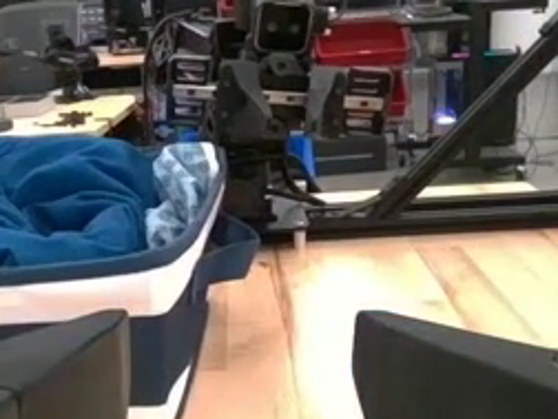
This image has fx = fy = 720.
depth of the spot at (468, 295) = 2 feet
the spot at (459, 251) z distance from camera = 2 feet
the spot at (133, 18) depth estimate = 12 feet
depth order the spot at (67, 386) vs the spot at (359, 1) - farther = the spot at (359, 1)
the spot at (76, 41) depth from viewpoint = 8 feet
